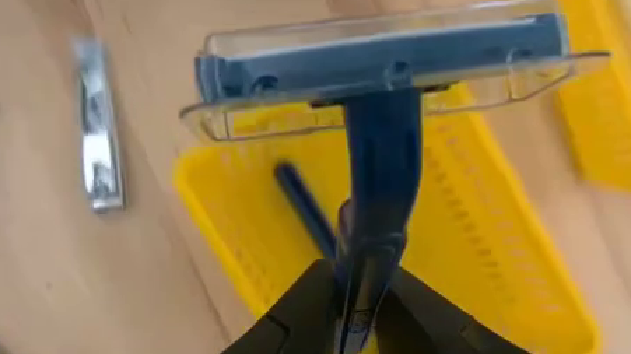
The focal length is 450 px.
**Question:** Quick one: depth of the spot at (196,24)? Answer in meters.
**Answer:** 0.222 meters

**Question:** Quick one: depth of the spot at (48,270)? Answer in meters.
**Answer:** 0.204 meters

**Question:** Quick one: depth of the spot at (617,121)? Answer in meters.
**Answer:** 0.204 meters

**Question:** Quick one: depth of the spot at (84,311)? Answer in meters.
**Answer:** 0.205 meters

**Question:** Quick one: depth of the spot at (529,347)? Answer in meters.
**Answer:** 0.203 meters

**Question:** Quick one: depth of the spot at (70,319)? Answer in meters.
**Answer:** 0.203 meters

